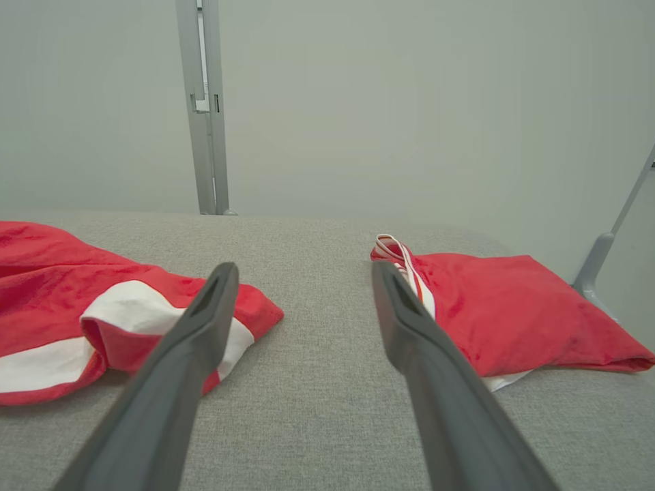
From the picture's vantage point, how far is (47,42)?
0.587m

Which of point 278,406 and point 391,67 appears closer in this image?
point 278,406

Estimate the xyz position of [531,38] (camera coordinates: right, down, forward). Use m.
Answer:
(0.384, -0.392, 0.660)

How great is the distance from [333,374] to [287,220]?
0.901 ft

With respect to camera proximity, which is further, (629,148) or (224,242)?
(629,148)

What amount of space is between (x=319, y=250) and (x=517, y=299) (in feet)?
0.669

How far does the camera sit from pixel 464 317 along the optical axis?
0.277m

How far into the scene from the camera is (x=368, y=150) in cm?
75.1

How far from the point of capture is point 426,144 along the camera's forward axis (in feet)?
2.465

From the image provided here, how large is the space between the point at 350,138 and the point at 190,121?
344 mm

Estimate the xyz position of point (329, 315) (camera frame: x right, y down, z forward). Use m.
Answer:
(0.001, 0.063, 0.306)

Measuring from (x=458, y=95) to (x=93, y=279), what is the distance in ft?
2.372

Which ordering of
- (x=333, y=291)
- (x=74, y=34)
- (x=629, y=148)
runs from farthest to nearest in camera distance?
1. (x=629, y=148)
2. (x=74, y=34)
3. (x=333, y=291)

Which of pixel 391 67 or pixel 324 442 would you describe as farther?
pixel 391 67

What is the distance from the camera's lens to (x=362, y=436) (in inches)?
8.53

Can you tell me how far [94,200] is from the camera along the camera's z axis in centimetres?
75.1

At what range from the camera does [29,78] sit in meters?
0.614

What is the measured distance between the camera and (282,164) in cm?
75.8

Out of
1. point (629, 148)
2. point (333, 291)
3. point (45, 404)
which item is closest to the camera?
point (45, 404)

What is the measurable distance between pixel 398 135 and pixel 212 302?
0.722 meters

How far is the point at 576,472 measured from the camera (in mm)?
217

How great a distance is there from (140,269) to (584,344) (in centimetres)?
36.1

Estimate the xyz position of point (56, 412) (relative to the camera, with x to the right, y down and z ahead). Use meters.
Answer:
(-0.175, 0.109, 0.197)
